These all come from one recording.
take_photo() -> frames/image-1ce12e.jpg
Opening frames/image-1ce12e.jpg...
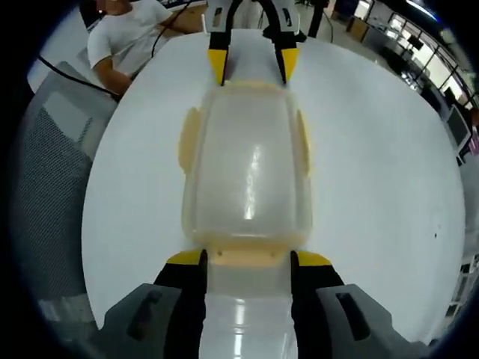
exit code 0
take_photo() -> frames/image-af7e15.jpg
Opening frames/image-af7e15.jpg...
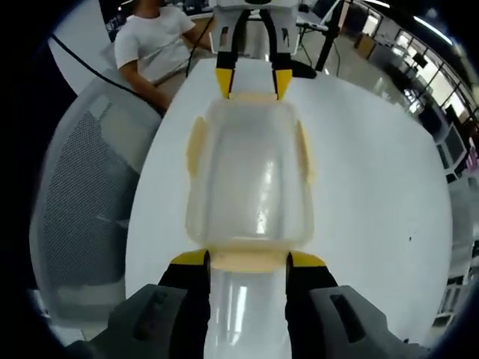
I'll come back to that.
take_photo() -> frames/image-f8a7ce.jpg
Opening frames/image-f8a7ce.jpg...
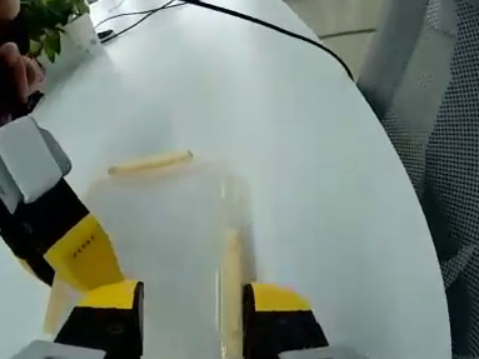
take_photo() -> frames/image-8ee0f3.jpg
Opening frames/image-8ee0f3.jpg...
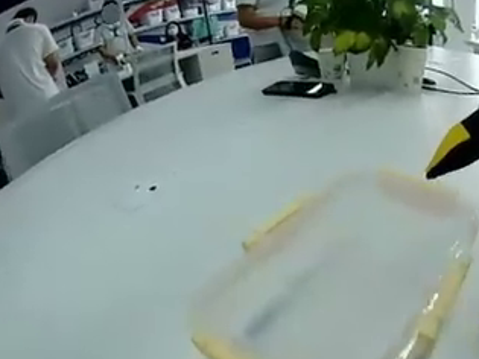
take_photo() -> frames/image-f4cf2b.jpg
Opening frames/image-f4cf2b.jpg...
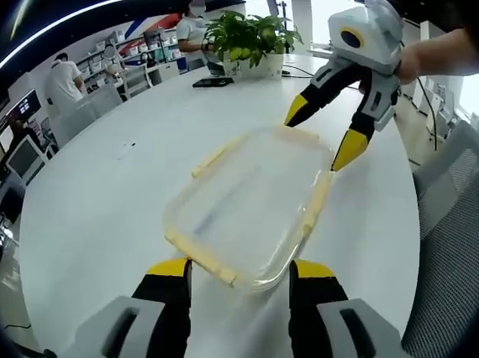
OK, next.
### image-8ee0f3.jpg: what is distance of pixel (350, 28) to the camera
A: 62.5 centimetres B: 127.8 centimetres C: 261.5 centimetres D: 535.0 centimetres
A: 62.5 centimetres

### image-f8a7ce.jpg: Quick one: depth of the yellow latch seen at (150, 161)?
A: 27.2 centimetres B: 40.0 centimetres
A: 27.2 centimetres

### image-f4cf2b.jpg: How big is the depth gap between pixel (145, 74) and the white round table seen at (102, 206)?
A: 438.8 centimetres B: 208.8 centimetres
B: 208.8 centimetres

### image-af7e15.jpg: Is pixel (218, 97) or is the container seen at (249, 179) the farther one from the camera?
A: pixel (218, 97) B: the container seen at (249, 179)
A: pixel (218, 97)

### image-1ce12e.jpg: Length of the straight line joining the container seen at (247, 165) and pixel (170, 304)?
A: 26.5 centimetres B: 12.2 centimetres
B: 12.2 centimetres

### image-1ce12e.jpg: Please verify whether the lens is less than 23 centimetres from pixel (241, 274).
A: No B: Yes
B: Yes

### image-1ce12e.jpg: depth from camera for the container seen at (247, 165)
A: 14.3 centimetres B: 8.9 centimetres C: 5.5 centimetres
A: 14.3 centimetres

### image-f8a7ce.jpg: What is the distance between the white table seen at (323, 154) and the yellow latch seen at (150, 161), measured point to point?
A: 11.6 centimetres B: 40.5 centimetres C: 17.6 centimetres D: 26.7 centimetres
C: 17.6 centimetres

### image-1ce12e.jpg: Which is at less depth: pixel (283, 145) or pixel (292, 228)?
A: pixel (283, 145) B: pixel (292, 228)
B: pixel (292, 228)

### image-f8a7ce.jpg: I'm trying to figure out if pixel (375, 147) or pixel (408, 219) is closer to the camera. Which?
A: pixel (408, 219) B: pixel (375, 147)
A: pixel (408, 219)

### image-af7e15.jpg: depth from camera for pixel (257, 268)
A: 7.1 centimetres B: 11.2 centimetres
B: 11.2 centimetres

